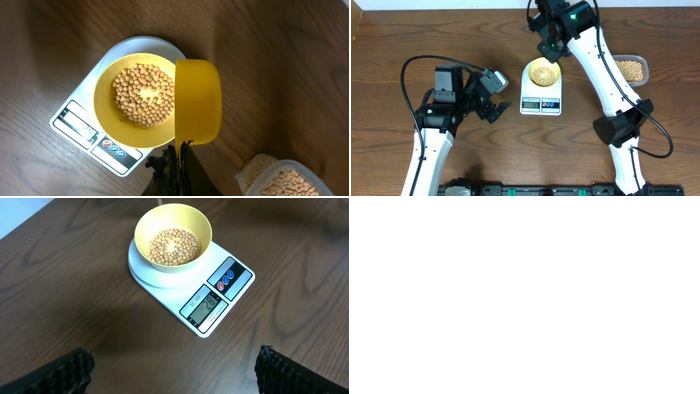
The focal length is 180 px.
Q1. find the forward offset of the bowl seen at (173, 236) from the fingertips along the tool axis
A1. 0.254 m

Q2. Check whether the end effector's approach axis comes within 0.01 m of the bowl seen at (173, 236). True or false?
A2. false

